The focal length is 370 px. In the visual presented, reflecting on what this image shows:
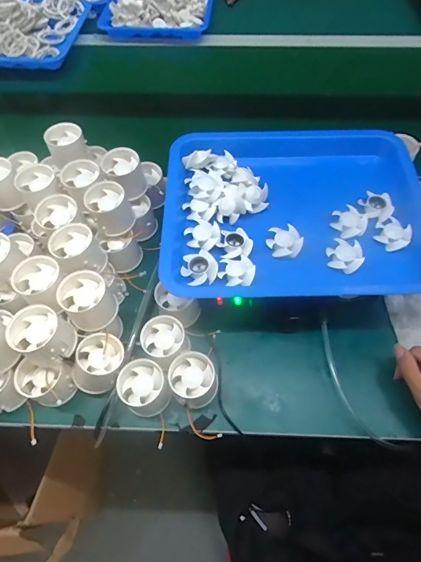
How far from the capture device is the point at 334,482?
1.742 ft

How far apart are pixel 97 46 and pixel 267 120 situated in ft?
1.42

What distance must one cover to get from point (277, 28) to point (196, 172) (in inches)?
33.55

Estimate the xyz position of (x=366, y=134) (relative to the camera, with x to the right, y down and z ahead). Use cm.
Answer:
(22.5, -21.2, 51.1)

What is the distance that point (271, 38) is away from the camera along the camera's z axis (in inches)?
31.81

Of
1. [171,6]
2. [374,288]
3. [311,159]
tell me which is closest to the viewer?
[374,288]

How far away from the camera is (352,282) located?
418 millimetres

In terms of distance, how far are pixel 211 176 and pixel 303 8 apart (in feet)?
2.90

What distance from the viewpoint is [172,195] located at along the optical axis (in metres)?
0.49

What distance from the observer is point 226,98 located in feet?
2.53

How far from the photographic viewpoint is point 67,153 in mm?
532

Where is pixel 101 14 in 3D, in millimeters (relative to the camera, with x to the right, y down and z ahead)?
(-260, -635, 864)

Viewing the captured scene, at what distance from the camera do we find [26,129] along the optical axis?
3.325ft

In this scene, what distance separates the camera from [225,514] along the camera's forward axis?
0.55 m

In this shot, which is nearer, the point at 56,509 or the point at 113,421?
the point at 113,421

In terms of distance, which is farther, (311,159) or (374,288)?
(311,159)

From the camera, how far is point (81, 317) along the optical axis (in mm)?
413

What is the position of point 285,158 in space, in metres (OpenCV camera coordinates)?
(0.111, -0.180, 0.524)

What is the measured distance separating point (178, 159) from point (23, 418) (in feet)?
1.24

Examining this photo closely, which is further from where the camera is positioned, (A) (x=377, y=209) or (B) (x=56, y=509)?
(B) (x=56, y=509)

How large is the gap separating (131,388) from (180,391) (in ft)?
0.18

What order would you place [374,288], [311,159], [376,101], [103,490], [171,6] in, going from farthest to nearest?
1. [103,490]
2. [171,6]
3. [376,101]
4. [311,159]
5. [374,288]

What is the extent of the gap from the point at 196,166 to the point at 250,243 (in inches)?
5.81
